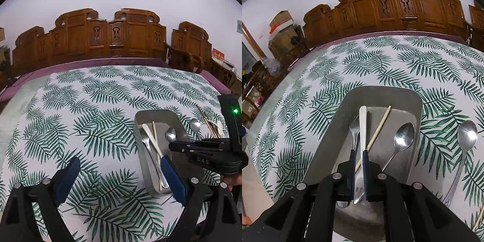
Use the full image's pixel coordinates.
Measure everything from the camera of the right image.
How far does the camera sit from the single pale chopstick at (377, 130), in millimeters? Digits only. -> 189
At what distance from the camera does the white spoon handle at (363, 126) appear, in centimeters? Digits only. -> 18.0
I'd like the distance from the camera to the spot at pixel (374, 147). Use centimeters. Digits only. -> 18.0
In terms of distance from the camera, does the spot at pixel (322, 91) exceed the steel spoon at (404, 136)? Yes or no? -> yes
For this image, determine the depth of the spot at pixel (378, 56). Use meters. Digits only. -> 0.350
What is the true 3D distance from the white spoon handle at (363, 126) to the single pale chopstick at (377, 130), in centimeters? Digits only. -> 2.7
